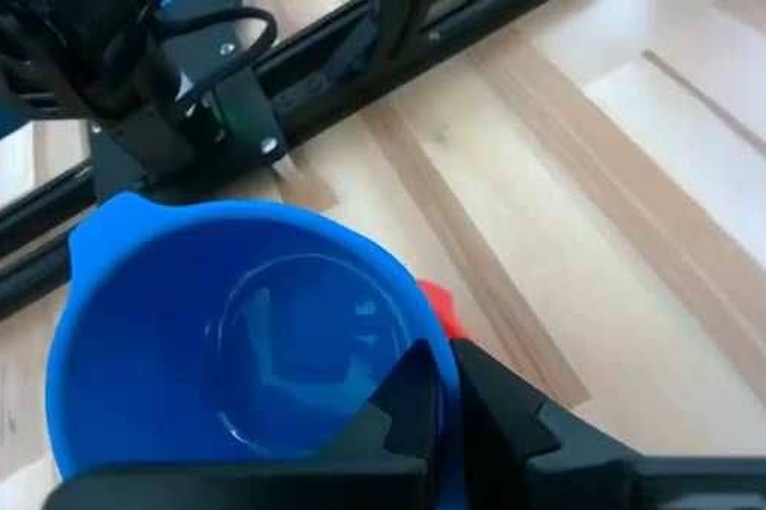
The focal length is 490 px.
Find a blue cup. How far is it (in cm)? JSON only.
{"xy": [243, 322], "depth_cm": 13.1}
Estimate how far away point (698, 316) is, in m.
0.200
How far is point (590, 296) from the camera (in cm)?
21.6
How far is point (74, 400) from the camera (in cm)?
9.6
